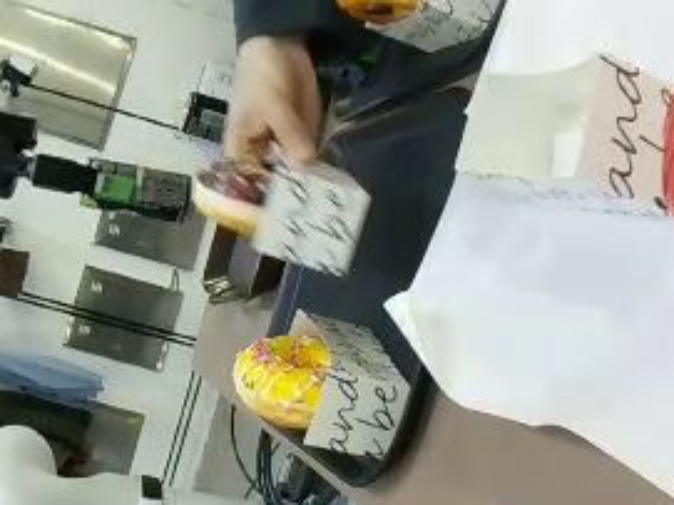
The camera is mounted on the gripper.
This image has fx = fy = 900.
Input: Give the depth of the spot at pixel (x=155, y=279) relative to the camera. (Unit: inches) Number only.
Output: 183.5
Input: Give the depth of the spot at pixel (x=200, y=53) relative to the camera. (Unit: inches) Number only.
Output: 175.8
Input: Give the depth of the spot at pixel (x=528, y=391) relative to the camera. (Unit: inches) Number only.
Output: 14.8
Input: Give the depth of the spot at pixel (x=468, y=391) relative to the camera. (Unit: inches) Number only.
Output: 16.0
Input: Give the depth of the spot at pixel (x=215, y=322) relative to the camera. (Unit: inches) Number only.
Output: 45.0
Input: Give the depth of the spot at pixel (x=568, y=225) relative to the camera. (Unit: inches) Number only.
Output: 15.7
